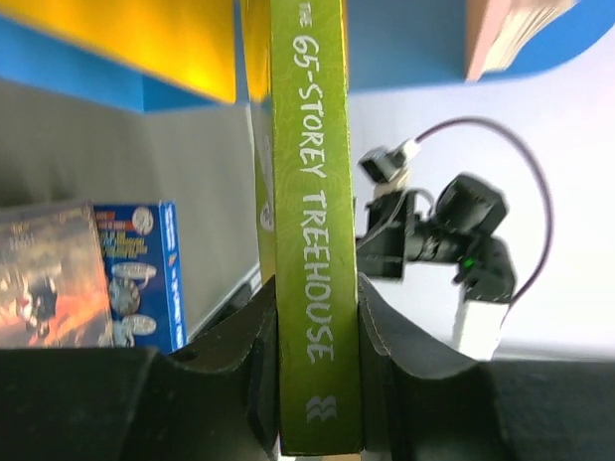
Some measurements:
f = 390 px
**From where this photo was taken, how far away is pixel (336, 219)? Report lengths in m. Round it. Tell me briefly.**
0.11 metres from the camera.

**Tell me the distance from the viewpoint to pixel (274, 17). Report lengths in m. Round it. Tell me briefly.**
Looks like 0.12 metres.

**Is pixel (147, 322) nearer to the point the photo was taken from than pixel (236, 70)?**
Yep.

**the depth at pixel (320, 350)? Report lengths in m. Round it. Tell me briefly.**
Approximately 0.11 metres.

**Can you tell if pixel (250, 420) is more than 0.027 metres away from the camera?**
Yep.

